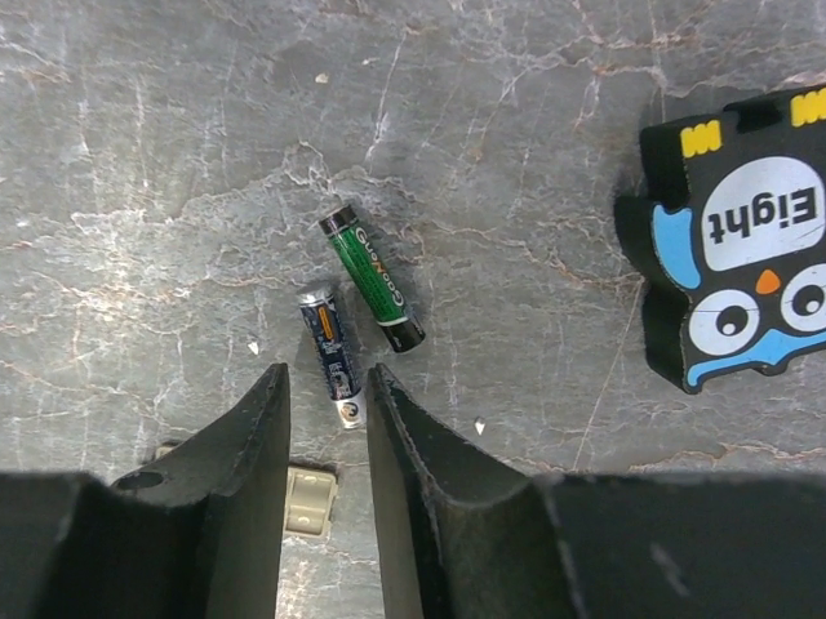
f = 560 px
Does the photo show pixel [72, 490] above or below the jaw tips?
below
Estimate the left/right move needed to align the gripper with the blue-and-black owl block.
right by 10 centimetres
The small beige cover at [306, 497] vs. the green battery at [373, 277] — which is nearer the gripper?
the green battery
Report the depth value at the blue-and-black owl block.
13 centimetres
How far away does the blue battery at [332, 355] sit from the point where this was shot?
15 centimetres
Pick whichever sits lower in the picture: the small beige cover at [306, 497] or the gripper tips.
the small beige cover at [306, 497]
